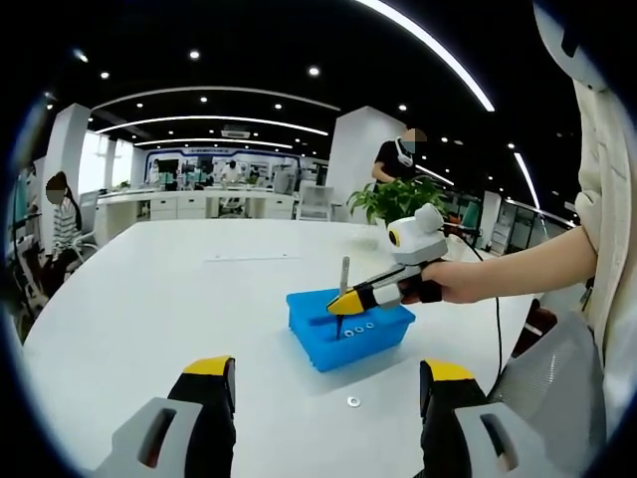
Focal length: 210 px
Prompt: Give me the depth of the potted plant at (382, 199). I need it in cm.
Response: Roughly 75.3 cm.

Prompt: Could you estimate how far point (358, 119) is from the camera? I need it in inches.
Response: Point (358, 119) sits about 115.3 in away.

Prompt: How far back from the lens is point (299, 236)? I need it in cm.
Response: That's 85.3 cm.

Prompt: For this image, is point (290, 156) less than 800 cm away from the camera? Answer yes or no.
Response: Yes.

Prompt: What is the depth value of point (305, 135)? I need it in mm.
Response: Looks like 4780 mm.

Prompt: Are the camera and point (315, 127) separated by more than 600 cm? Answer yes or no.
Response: No.

